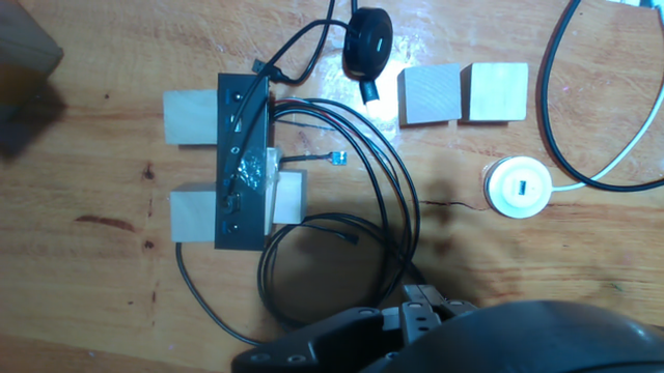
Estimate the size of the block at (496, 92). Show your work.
Actual size ≈ 5.5 cm
Opposite edges: (463, 92), (527, 92)
Apparent size = 527 − 463 = 64 px
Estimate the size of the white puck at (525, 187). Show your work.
Actual size ≈ 6.2 cm
Opposite edges: (485, 187), (552, 187)
Apparent size = 552 − 485 = 67 px
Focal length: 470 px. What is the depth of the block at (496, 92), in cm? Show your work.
Depth = focal length × actual size / apparent size = 470 × 5.5 / 64 = 40.4 cm
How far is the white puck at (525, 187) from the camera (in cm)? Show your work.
Depth = focal length × actual size / apparent size = 470 × 6.2 / 67 = 43.5 cm
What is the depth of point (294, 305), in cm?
49.0
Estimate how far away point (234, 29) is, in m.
0.462
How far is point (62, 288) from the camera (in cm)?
49.4
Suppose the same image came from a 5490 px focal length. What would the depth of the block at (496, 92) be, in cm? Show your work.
Depth = focal length × actual size / apparent size = 5490 × 5.5 / 64 = 471.8 cm
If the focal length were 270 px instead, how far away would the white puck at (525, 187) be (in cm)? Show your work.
Depth = focal length × actual size / apparent size = 270 × 6.2 / 67 = 25.0 cm
